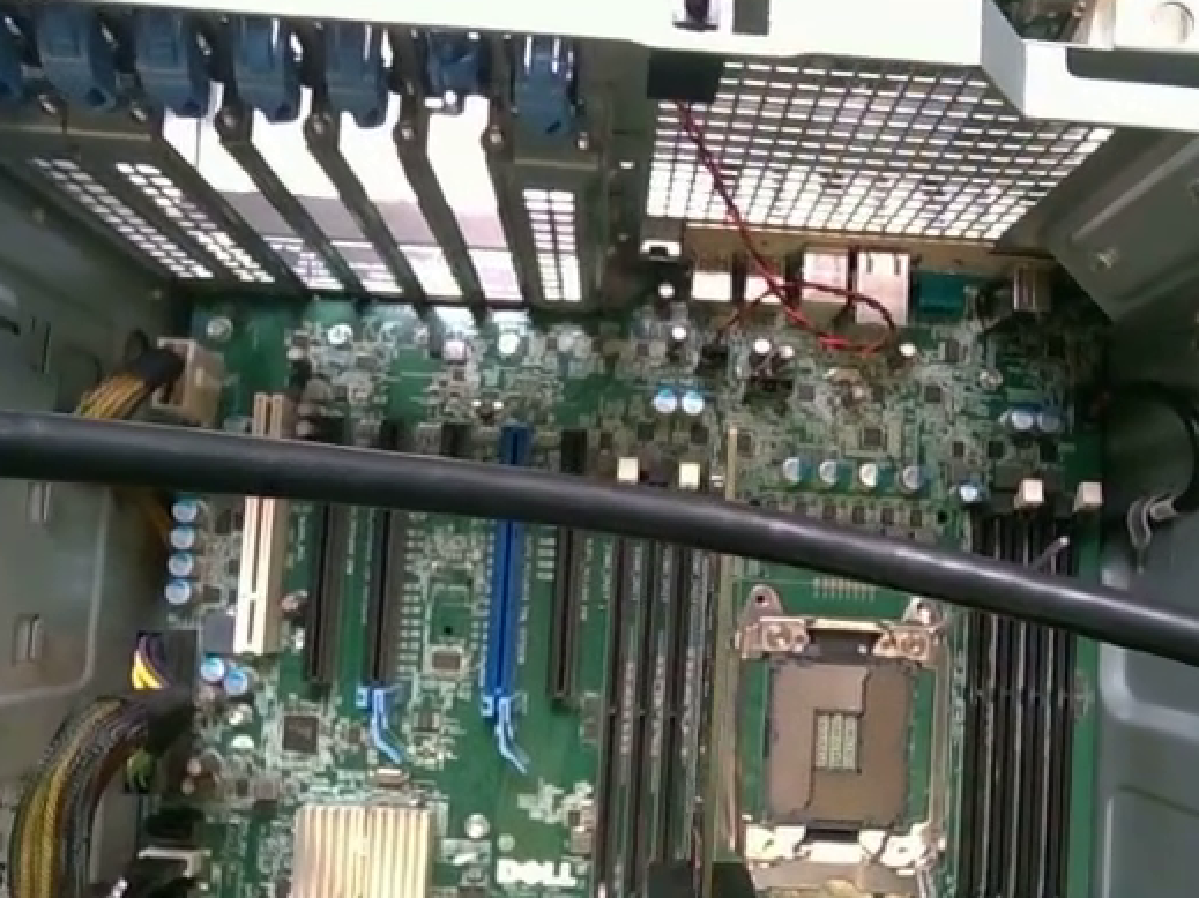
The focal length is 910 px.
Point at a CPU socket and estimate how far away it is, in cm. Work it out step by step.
Pixel: (835, 735)
Edges: (843, 619), (843, 880)
Size in the image = 880 - 619 = 261 px
True size ~ 8.7 cm
Depth = focal length * true size / size in the image = 910 * 8.7 / 261 = 30.3 cm
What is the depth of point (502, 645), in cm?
30.5
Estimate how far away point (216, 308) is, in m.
0.316
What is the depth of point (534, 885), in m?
0.308
